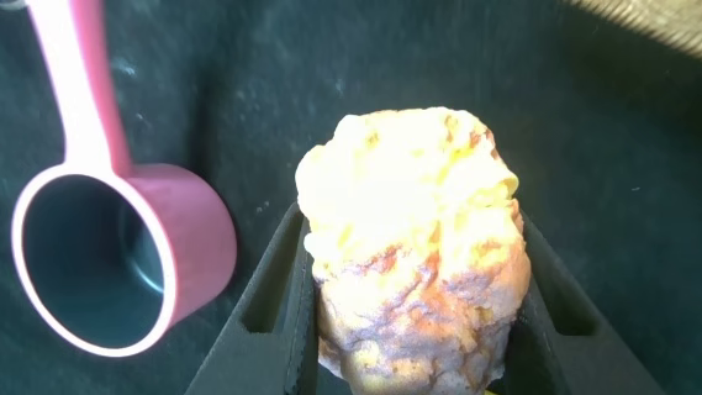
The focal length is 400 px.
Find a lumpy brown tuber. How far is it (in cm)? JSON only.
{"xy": [412, 253], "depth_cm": 9.3}
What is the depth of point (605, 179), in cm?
15.9
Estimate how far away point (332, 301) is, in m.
0.098
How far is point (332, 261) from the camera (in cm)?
9.7
